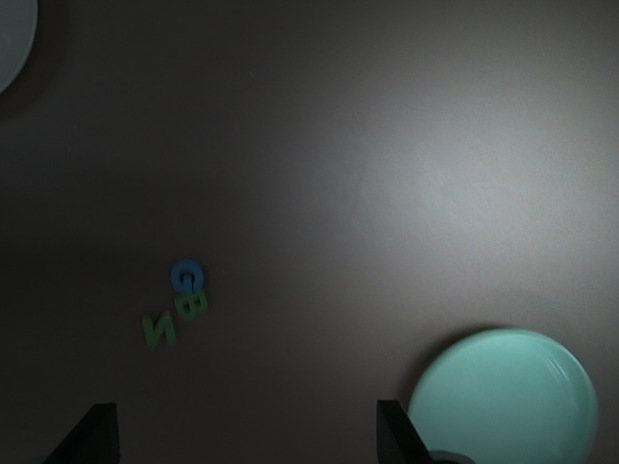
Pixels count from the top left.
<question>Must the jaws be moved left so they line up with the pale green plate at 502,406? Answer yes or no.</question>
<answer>no</answer>
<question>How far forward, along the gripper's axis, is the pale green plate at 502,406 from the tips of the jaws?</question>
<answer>29.0 centimetres</answer>
